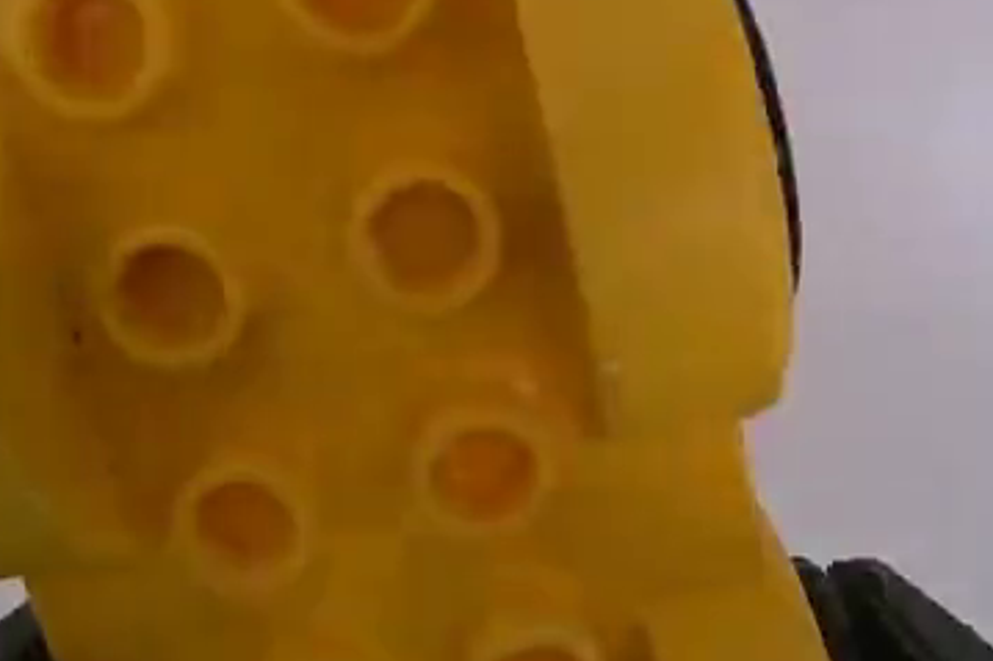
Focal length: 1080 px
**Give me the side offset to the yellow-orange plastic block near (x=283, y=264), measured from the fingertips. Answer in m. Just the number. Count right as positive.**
-0.012

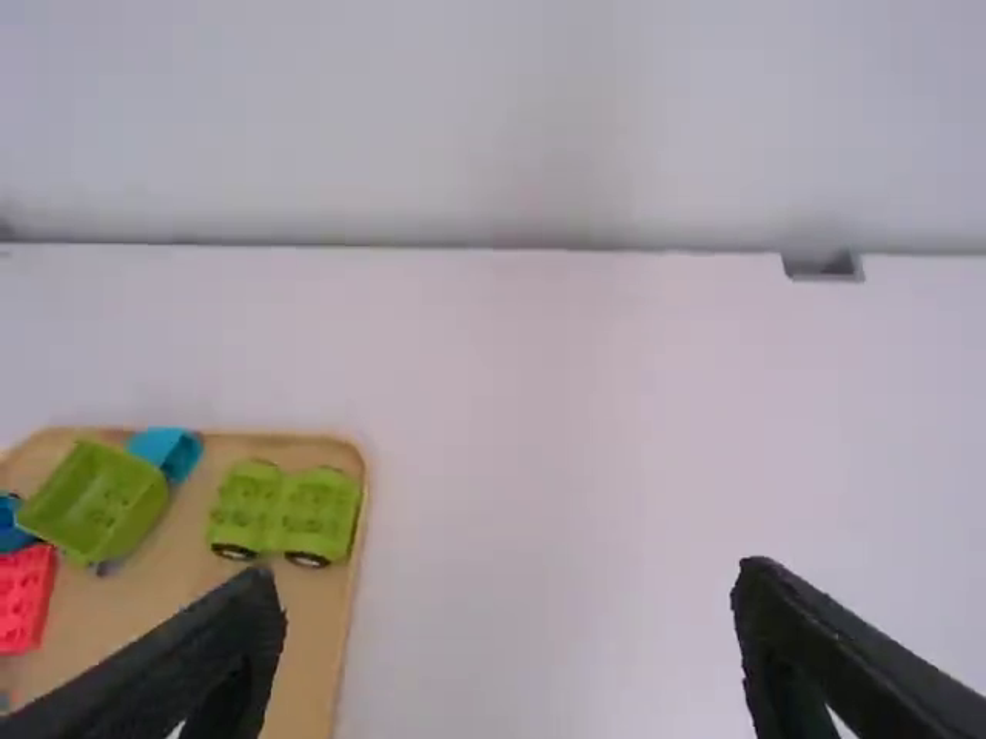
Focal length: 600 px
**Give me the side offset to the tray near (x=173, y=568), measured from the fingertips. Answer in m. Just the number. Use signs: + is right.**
-0.218

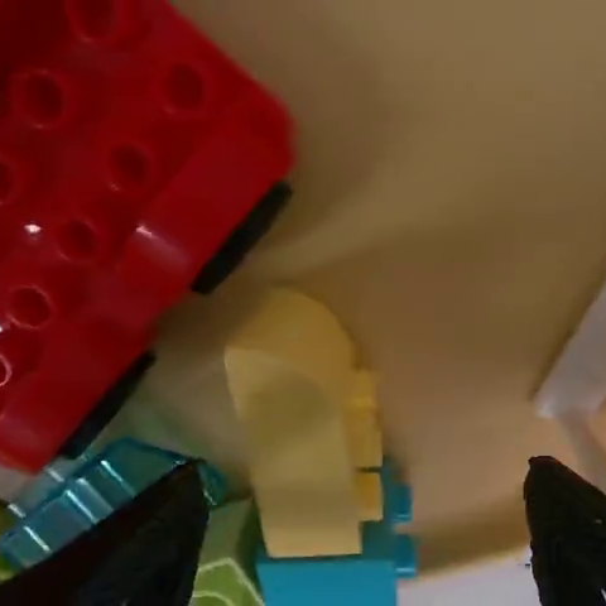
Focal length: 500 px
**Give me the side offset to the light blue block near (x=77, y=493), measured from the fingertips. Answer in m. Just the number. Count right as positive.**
-0.066

